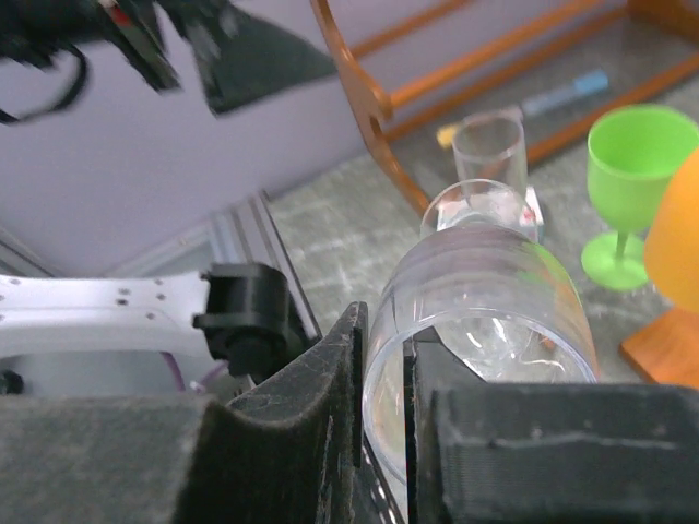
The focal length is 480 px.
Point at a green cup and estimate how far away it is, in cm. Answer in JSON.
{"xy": [646, 137], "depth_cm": 40.6}
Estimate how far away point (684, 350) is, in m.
0.414
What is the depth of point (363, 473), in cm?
43.4
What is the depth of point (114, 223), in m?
0.636
